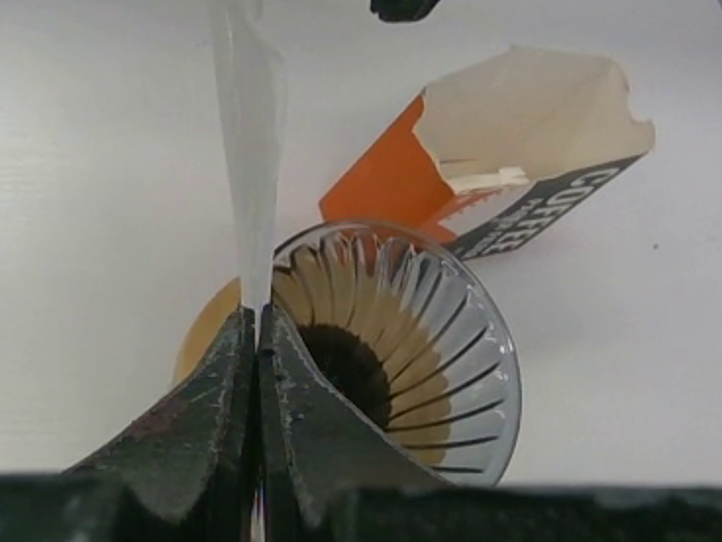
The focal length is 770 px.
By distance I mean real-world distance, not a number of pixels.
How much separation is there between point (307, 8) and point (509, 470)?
32.2cm

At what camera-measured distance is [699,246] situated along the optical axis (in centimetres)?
59.2

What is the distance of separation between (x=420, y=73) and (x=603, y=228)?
16.8 centimetres

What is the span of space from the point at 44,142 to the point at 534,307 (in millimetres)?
318

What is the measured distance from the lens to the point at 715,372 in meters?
0.56

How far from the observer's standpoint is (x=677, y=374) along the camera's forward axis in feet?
1.77

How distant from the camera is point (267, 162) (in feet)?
0.47

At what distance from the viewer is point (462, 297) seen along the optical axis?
0.981 feet

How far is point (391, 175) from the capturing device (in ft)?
1.29

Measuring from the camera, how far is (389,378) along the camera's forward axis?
1.071 feet

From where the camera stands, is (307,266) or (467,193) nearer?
(307,266)

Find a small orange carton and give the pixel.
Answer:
(515, 154)

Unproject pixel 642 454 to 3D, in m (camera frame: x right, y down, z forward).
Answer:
(0.174, 0.114, 0.506)

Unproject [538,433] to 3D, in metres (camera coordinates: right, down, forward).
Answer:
(0.105, 0.096, 0.479)

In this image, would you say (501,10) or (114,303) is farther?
(501,10)

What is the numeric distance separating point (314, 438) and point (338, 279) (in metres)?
0.22

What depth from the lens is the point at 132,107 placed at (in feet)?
1.43
